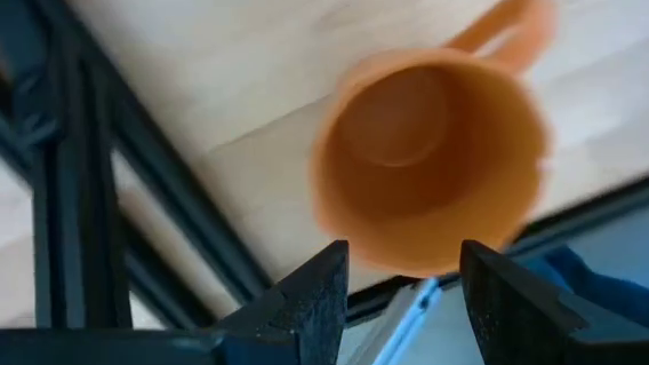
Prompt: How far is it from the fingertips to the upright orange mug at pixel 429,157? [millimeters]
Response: About 134 mm

